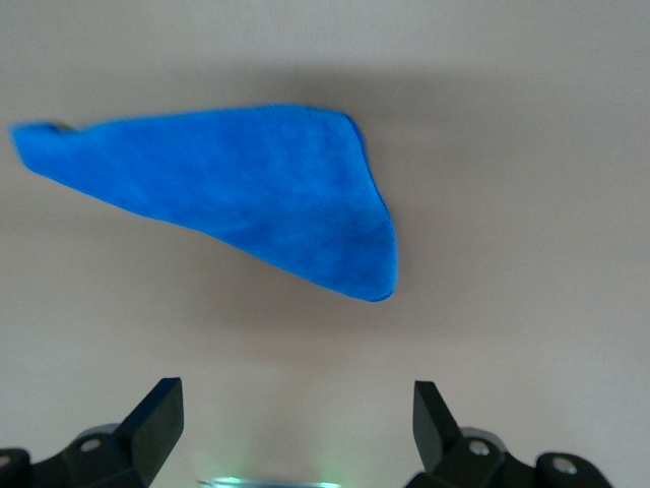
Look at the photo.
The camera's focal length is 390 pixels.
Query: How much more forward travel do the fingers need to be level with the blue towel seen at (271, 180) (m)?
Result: 0.16
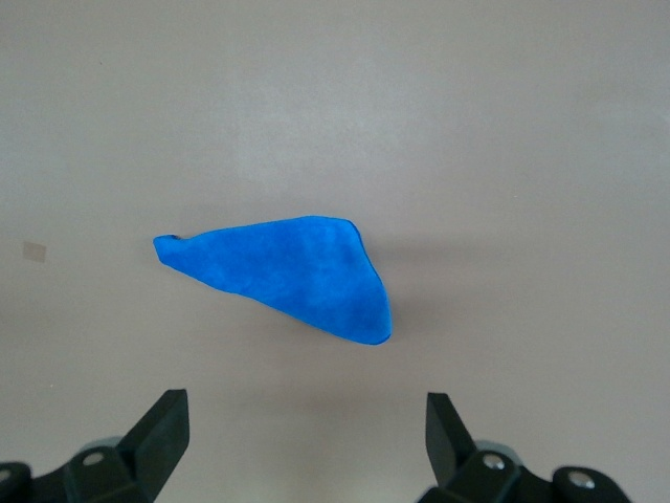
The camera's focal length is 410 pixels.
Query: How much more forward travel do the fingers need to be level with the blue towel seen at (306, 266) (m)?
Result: 0.36
